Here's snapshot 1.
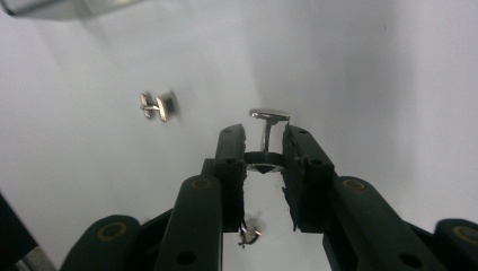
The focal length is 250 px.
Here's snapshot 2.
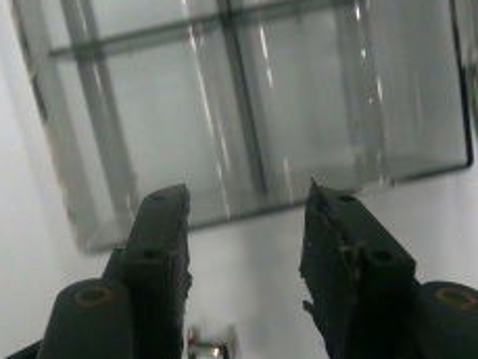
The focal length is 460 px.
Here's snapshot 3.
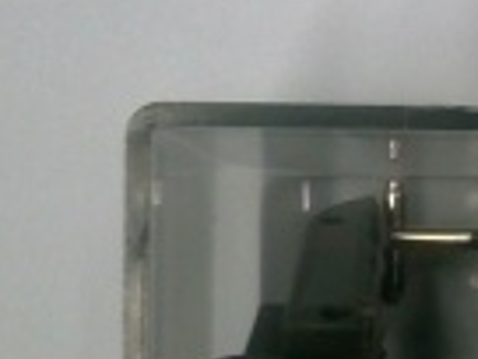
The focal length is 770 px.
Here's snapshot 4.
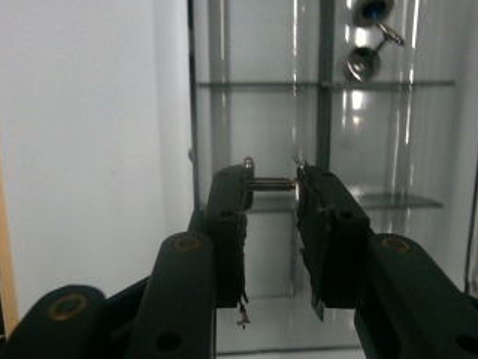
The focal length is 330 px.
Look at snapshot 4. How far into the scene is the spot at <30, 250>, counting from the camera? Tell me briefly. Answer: That's 7.1 inches.
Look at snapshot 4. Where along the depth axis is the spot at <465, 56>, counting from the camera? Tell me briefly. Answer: Its depth is about 6.7 inches.
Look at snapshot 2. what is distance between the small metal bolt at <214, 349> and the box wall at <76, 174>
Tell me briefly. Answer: Approximately 3.6 inches.
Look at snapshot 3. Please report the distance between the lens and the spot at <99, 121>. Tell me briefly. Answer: The camera is 4.7 inches from the spot at <99, 121>.
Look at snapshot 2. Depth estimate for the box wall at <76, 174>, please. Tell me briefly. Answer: Roughly 6.7 inches.
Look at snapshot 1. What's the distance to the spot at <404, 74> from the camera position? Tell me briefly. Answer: It's roughly 6.4 inches from the lens.
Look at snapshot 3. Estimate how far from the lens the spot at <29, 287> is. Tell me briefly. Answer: The depth is 4.7 inches.
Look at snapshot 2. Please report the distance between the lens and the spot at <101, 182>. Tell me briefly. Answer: 6.8 inches or so.
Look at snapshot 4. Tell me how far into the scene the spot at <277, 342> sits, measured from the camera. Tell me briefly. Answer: I'd say 7.8 inches.
